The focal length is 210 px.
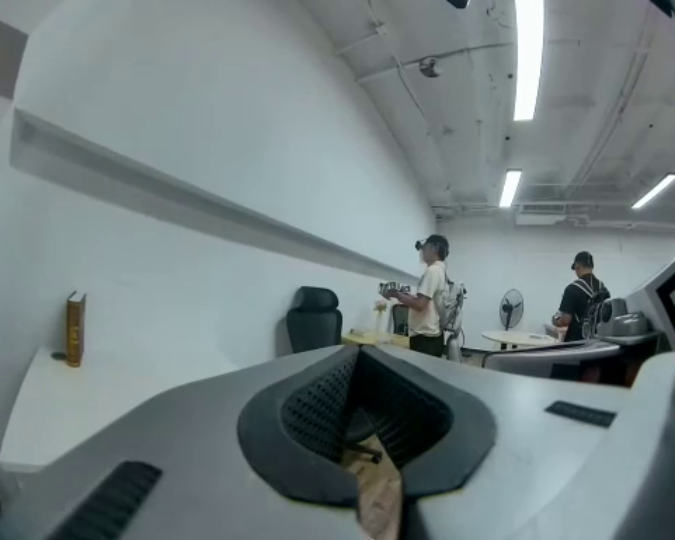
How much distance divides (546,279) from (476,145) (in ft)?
12.485

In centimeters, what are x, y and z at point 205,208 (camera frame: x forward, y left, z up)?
(93.3, 65.1, 28.3)

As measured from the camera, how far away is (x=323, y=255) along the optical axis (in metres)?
1.716

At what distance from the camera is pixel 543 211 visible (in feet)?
11.070

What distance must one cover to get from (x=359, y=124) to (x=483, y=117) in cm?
183.4

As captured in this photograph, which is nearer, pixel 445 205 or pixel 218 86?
pixel 218 86

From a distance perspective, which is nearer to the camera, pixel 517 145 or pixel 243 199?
pixel 243 199

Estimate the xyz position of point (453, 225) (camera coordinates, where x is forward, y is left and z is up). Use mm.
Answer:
(4973, -3055, 1131)

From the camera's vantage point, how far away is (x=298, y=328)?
1.368 metres

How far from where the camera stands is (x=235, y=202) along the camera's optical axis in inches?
35.37

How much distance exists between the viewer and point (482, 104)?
177.2 cm

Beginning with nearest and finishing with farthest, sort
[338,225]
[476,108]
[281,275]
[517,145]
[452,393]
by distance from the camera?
[452,393] → [281,275] → [338,225] → [476,108] → [517,145]

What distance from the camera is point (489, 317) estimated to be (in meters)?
4.295

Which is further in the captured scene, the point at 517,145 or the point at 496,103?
the point at 517,145

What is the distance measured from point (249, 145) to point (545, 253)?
20.302 feet

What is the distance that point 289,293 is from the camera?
144.6 cm

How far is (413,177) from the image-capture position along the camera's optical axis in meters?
3.242

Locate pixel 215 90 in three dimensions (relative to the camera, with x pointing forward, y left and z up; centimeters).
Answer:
(68.5, 57.3, 77.2)

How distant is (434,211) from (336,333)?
4.382 m

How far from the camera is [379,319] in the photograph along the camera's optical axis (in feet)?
7.754

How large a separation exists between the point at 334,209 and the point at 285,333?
940mm

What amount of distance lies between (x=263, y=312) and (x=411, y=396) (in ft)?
4.305

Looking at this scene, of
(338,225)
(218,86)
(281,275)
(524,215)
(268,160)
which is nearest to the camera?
(218,86)
